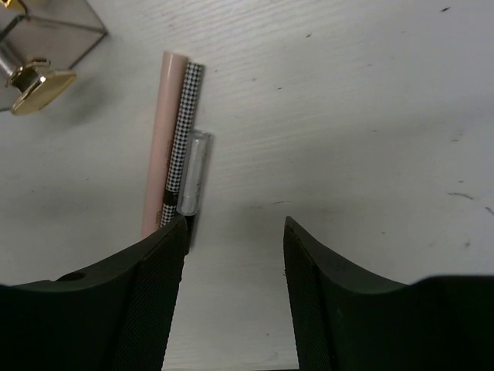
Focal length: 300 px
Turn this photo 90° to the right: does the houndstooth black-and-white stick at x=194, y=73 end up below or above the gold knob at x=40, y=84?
Below.
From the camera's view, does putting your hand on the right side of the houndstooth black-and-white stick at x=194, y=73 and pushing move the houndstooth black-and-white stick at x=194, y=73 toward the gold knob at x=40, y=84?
Yes.
